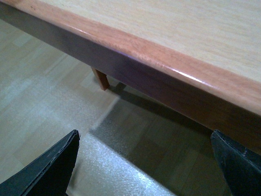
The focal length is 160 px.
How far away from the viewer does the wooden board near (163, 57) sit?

about 0.114 meters

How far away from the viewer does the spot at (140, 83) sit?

about 0.137 meters

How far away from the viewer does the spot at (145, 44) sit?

about 0.124 meters

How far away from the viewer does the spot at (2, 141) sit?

about 0.880 meters

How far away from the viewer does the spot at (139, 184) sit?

about 0.718 meters

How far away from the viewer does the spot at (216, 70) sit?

about 0.105 meters

